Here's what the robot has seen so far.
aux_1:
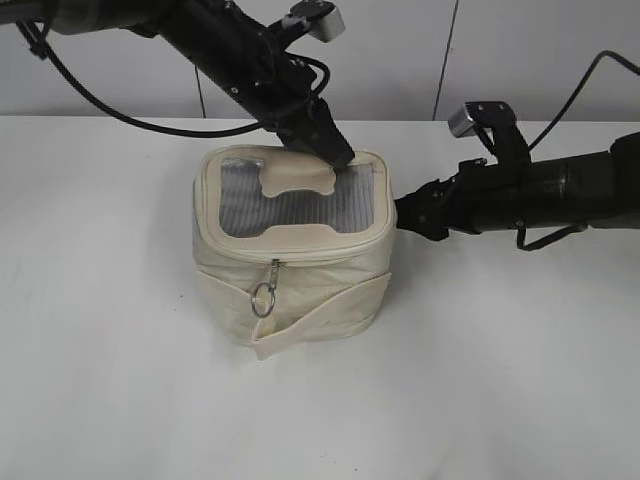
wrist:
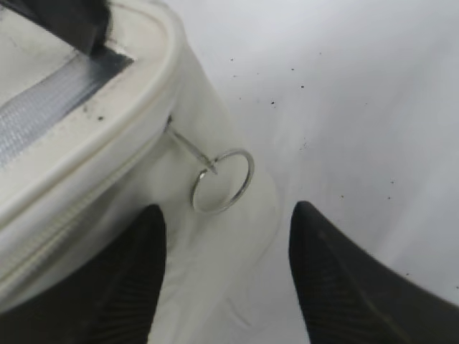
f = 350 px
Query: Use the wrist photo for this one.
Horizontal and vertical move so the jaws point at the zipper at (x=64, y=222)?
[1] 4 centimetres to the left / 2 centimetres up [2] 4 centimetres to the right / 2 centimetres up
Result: [1] 4 centimetres to the left / 2 centimetres up
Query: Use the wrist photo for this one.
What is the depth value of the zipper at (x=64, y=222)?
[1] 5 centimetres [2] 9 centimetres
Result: [2] 9 centimetres
